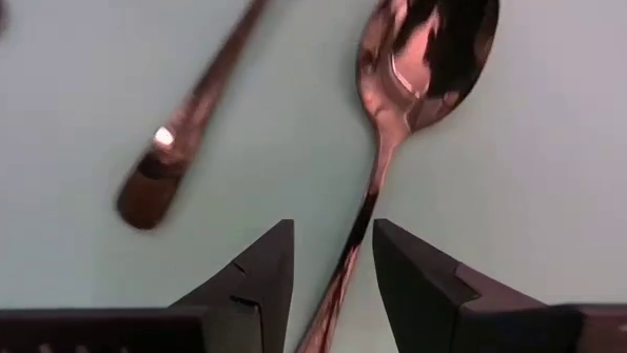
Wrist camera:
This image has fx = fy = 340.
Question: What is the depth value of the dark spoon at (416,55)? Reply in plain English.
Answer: 10.6 cm, roughly.

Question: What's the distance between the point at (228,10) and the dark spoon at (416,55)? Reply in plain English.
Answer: Straight line: 6.3 cm.

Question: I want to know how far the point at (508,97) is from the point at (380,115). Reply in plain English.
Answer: Approximately 4.7 cm.

